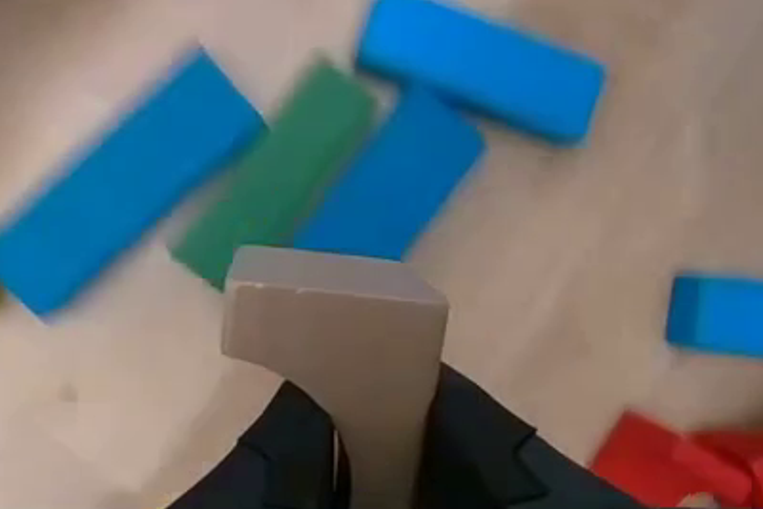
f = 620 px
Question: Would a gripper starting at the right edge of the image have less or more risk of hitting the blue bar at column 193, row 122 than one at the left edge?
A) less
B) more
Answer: A

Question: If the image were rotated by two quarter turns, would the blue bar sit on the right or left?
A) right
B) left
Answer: A

